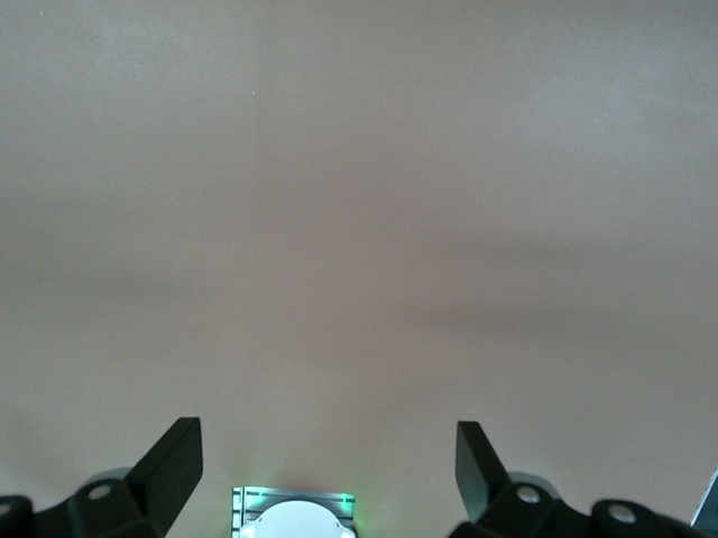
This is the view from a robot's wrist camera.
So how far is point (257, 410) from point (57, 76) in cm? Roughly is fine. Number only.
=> 49
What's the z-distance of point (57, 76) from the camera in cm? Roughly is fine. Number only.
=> 49
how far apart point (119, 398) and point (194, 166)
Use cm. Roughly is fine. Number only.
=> 37
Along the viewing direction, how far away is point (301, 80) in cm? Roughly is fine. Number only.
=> 49
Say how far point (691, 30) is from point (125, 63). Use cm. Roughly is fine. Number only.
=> 64
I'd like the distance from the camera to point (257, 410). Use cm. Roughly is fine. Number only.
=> 64
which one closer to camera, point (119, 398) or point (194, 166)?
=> point (194, 166)
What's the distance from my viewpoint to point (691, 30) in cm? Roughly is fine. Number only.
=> 48
